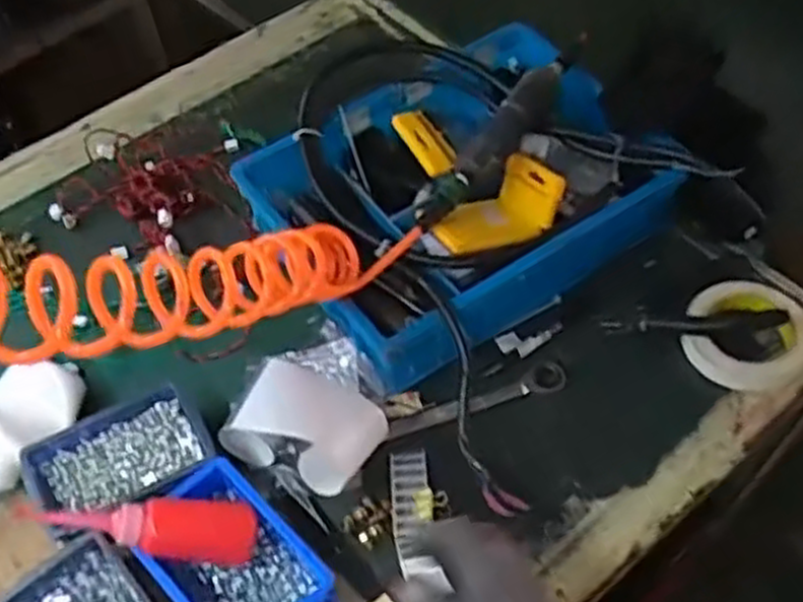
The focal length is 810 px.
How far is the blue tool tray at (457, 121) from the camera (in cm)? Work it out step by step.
Opposite edges: (367, 360), (686, 175)
Physical size: about 36.4 cm
Size in the image = sqrt((686 - 367)^2 + (360 - 175)^2) = 369 px
Distance = focal length * physical size / size in the image = 810 * 36.4 / 369 = 79.9 cm
